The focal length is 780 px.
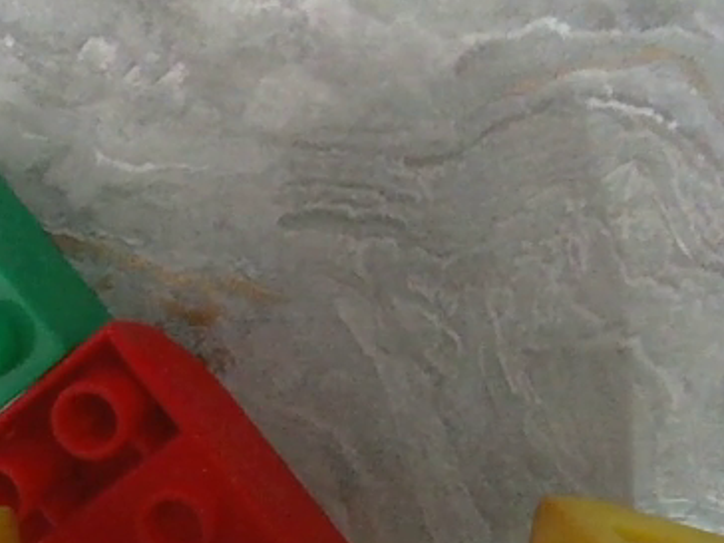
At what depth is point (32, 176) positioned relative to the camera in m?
0.108

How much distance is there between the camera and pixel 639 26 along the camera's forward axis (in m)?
0.104

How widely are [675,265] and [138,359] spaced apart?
70 mm

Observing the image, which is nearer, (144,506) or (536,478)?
(144,506)

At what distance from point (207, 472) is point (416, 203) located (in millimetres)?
45

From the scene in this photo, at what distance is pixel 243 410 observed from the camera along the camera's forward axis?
111mm

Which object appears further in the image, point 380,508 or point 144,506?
point 380,508

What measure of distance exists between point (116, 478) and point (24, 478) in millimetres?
11

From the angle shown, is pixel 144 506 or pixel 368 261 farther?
pixel 368 261

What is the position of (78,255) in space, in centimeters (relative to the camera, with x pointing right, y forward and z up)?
(-4.1, 10.9, 0.2)

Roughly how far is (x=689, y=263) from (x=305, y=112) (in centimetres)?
5.4

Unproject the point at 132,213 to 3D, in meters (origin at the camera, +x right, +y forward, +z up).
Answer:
(-0.033, 0.108, 0.008)

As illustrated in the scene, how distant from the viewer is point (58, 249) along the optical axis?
0.357 ft

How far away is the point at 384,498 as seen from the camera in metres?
0.112

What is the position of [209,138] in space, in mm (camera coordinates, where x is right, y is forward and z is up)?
(-21, 107, 19)

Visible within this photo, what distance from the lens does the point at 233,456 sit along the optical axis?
9.4cm

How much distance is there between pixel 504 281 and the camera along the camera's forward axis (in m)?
0.108

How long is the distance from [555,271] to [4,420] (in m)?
0.074

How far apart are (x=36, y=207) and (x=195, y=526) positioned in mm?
51

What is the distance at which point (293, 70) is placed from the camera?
0.105m

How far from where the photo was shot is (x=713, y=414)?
10.9cm
